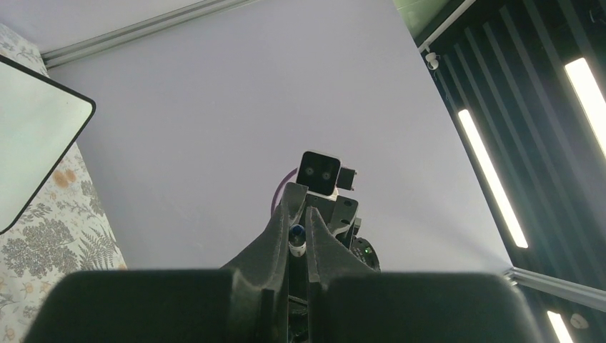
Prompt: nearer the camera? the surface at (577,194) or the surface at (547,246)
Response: The surface at (577,194) is in front.

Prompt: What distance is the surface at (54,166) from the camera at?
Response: Roughly 40.7 centimetres from the viewpoint.

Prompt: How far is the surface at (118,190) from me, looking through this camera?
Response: Roughly 78.0 centimetres.

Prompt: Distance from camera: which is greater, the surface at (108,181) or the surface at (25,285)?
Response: I'd go with the surface at (108,181).

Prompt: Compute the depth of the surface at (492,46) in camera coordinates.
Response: 205.5 centimetres, roughly.

